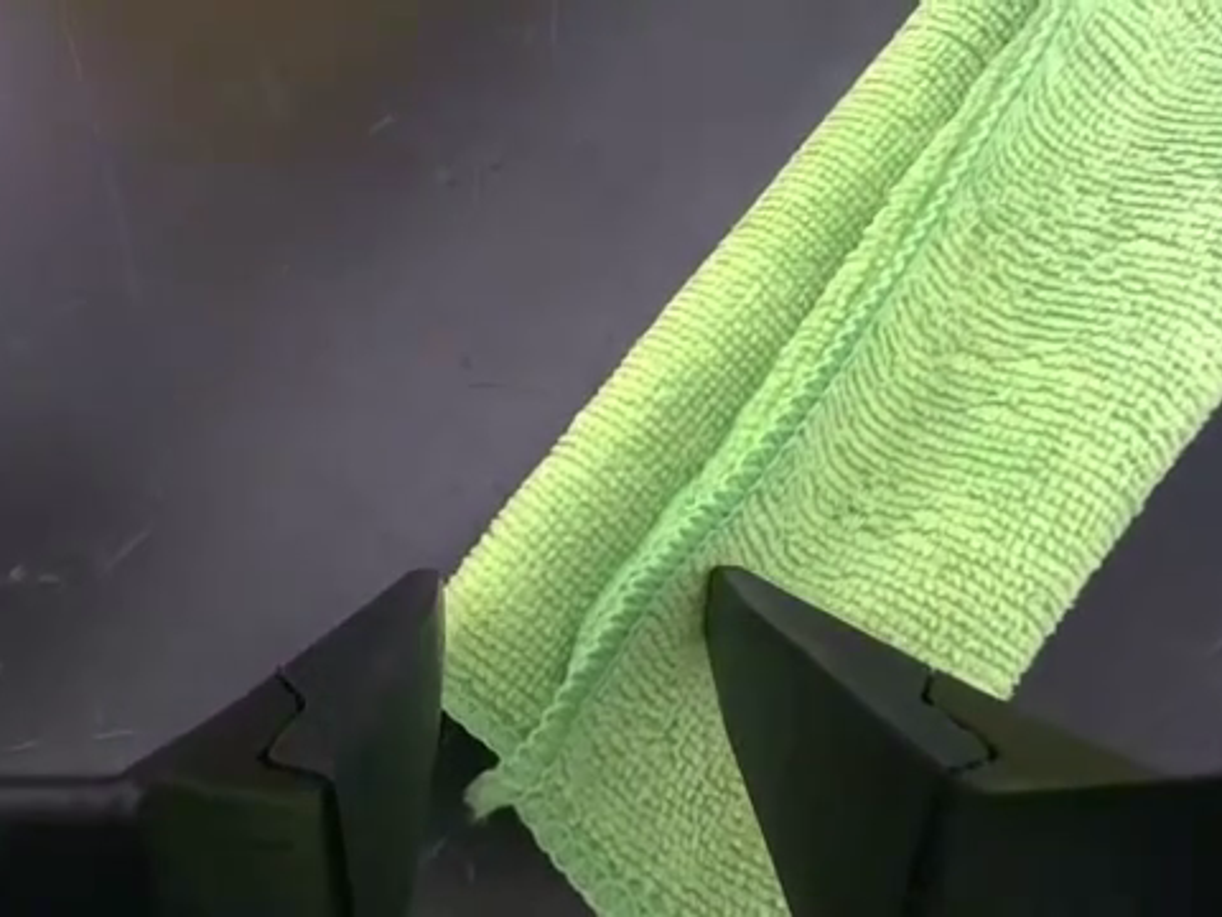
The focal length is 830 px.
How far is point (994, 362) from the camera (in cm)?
13.0
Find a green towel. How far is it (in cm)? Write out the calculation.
Pixel: (892, 421)
Edge pixels: (711, 257), (1094, 569)
Size in the image = √((1094 − 711)² + (569 − 257)²) = 494 px
True size ≈ 7.5 cm
Distance = focal length × true size ÷ size in the image = 830 × 7.5 ÷ 494 = 12.6 cm
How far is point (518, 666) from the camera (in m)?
0.120
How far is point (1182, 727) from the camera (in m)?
0.136
